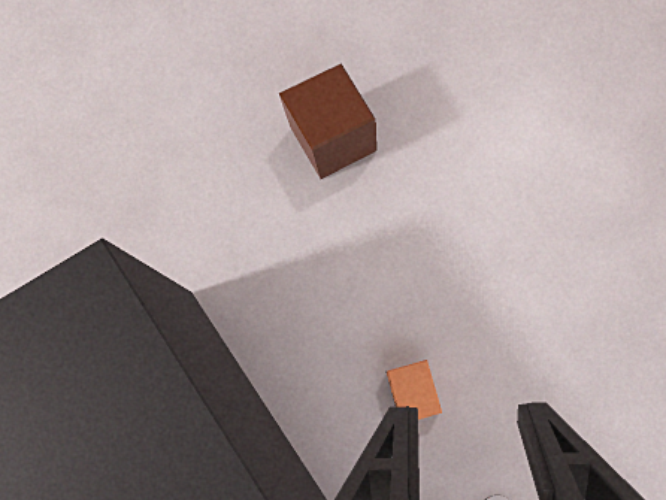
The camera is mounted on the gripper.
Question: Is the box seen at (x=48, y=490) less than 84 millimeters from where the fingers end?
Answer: No

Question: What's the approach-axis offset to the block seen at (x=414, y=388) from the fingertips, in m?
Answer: 0.129 meters in the pointing direction.

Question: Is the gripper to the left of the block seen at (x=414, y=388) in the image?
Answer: No

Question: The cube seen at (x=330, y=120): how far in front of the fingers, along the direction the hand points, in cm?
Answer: 19.3 centimeters in the pointing direction.

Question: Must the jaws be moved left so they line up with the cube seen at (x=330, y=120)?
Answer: Yes

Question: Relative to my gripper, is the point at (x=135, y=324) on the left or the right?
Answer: Looks like left.

